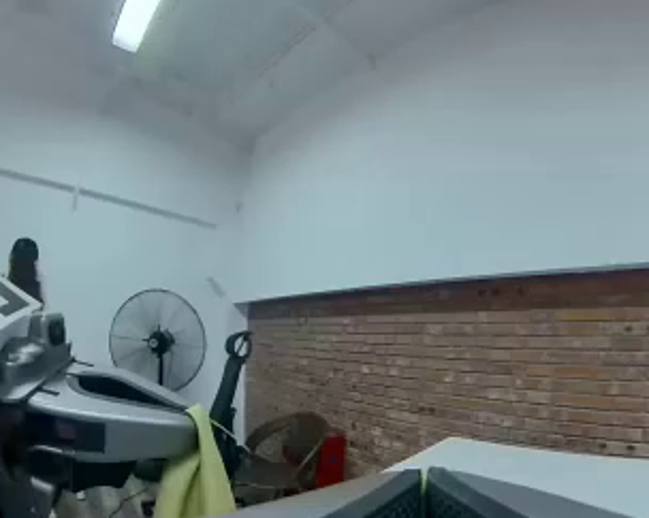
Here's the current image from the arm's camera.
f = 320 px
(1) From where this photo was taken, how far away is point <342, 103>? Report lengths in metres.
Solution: About 2.368 m
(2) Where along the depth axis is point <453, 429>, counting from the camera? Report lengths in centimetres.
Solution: About 127.7 cm
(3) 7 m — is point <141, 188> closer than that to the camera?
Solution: Yes
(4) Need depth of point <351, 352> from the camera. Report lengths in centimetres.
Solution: About 192.1 cm
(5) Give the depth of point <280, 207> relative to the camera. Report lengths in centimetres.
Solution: About 268.2 cm
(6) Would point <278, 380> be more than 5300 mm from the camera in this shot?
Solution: No
